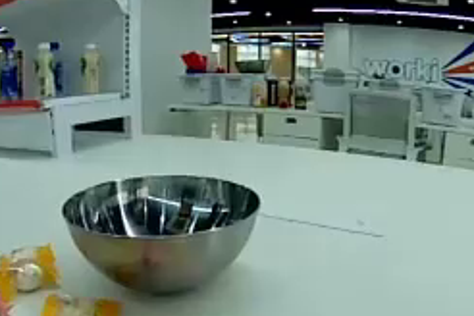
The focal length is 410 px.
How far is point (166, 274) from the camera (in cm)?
34.5
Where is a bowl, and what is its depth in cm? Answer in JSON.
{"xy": [139, 241], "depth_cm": 32.0}
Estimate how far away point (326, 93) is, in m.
2.36
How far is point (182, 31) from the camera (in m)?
3.24
